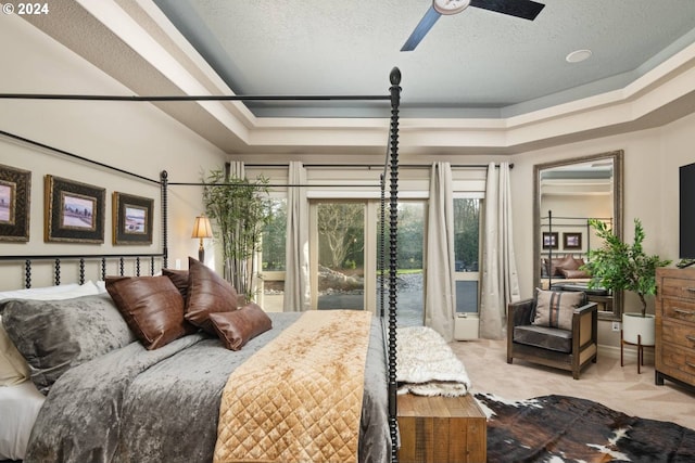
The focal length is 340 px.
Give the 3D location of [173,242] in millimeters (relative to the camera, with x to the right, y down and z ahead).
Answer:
(-1726, 108, 3408)

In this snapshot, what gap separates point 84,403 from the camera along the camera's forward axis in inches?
55.1

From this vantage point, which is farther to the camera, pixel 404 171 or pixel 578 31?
pixel 404 171

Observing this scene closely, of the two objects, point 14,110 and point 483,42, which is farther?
point 483,42

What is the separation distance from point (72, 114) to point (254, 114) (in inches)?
93.8

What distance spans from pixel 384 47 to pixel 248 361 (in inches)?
109

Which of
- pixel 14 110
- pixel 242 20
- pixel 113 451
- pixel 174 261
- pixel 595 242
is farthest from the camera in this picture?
pixel 595 242

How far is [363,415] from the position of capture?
1.44 m

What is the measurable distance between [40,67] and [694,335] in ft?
16.5

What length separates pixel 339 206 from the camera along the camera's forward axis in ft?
15.8

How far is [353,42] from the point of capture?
2.98 meters

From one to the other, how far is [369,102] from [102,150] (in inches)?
117

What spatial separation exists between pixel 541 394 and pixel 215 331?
265 cm

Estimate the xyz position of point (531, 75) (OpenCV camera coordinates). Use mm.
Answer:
(1908, -1621, 3568)

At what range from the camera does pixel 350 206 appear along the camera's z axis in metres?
4.80

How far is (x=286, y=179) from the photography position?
4668 millimetres

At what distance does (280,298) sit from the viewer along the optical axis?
469 cm

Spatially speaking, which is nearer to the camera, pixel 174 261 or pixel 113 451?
pixel 113 451

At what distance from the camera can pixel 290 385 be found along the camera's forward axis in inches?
57.4

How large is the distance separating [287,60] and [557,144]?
11.1ft

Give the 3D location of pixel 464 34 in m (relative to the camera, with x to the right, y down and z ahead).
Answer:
(0.96, -1.63, 2.84)

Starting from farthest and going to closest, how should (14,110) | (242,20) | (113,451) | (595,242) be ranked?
(595,242), (242,20), (14,110), (113,451)

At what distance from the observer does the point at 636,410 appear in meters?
2.63
